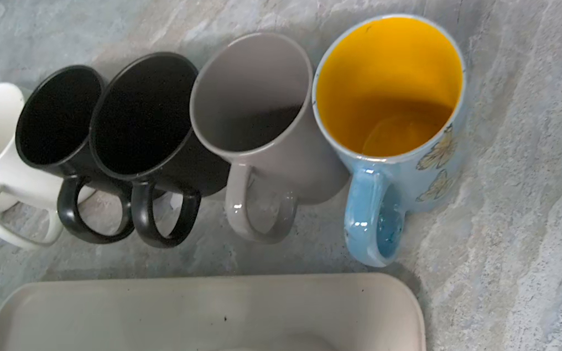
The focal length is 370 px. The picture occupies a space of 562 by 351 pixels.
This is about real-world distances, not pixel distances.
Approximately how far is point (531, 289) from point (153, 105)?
12.15 inches

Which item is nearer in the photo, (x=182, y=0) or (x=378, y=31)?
(x=378, y=31)

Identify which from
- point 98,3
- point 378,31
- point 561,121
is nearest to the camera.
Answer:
point 378,31

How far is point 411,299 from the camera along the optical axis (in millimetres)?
249

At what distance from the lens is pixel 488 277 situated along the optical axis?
0.242 m

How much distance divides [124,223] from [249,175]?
0.574ft

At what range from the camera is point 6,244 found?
1.457ft

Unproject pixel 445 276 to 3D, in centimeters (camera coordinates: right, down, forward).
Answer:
(11.9, 6.8, 25.3)

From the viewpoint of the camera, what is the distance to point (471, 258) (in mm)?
249

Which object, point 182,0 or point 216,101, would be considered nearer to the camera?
point 216,101

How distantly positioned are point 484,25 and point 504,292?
21.0 cm

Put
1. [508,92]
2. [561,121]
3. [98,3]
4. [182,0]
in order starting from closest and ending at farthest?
[561,121]
[508,92]
[182,0]
[98,3]

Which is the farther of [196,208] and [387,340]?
[196,208]

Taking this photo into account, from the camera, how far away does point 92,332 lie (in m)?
0.362

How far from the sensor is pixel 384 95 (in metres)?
0.271

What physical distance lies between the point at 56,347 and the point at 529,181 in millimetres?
412

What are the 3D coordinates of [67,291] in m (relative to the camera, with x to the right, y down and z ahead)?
(-0.184, 0.096, 0.384)

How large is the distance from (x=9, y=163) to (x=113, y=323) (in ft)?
0.482

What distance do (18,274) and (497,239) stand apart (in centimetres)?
44.2

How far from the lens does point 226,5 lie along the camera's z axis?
0.431 metres

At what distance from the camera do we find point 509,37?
0.284 m

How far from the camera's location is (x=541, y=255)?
230mm

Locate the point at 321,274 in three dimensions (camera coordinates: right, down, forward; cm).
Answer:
(3.3, 6.9, 28.1)
